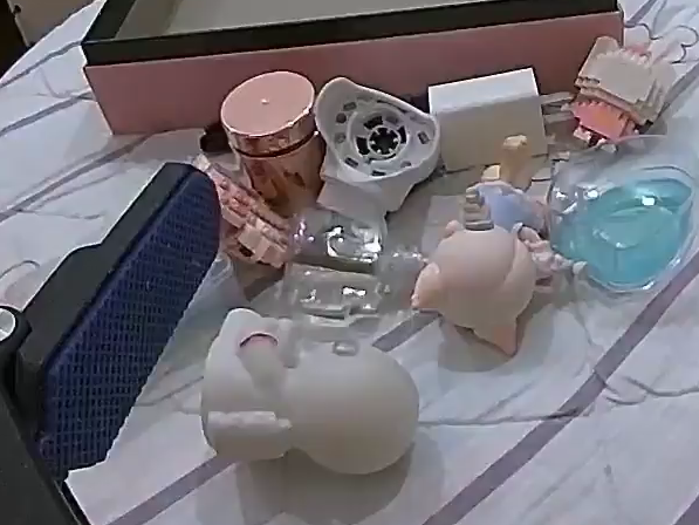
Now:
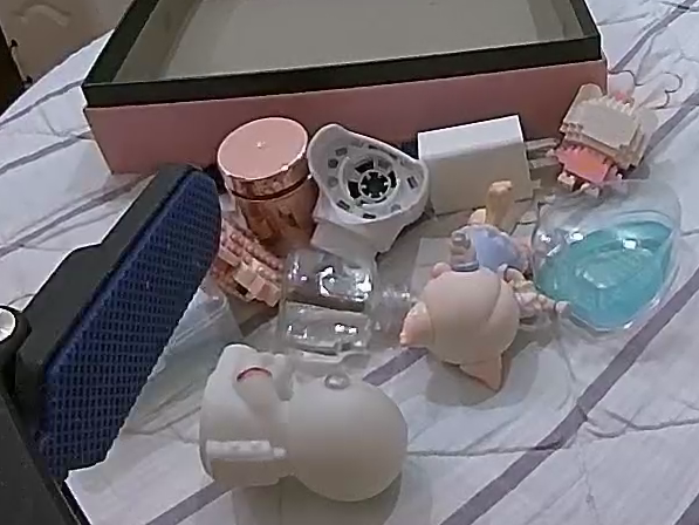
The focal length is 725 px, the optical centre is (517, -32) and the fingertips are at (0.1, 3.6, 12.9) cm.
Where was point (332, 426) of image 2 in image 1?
[339, 396]
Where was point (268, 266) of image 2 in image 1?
[273, 226]
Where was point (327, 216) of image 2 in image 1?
[334, 174]
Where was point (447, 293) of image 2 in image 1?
[460, 254]
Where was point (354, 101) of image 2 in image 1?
[361, 54]
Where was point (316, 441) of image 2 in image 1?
[323, 412]
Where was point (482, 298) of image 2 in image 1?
[497, 259]
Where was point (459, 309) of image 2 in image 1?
[472, 271]
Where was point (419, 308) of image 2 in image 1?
[431, 270]
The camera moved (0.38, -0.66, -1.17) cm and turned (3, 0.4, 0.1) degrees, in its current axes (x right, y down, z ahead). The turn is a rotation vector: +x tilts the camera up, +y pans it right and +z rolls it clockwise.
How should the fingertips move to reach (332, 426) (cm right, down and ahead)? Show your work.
Match in image 1: (339, 396)
Lens distortion: too large to triangulate
Depth by eye ≈ 18.9 cm
Right of the camera ≈ -5.8 cm
Down from the camera ≈ 14.4 cm
Offset = (right, down, depth) - fingertips = (-5.8, 14.4, 18.9) - (0.1, 3.6, 12.9) = (-5.9, 10.8, 6.0) cm
Is that point where the fingertips would close? no
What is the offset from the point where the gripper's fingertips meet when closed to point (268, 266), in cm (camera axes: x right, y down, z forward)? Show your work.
Match in image 1: (273, 226)
Lens distortion: too large to triangulate
Depth by eye ≈ 26.9 cm
Right of the camera ≈ -10.3 cm
Down from the camera ≈ 12.3 cm
Offset = (right, down, depth) - fingertips = (-10.3, 12.3, 26.9) - (0.1, 3.6, 12.9) = (-10.4, 8.7, 14.0) cm
Is that point where the fingertips would close? no
